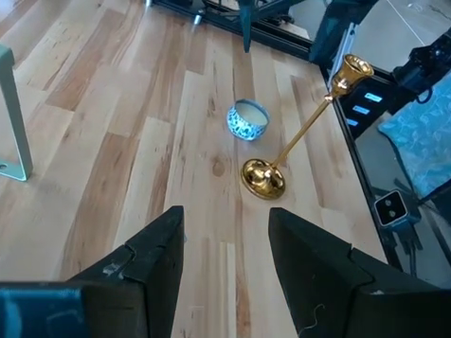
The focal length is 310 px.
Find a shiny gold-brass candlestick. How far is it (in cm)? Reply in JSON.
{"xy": [261, 176], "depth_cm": 41.9}
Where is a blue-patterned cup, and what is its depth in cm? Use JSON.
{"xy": [247, 114], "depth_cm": 46.8}
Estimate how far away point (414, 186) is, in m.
2.298
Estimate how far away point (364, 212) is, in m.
0.465
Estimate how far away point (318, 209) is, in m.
0.435
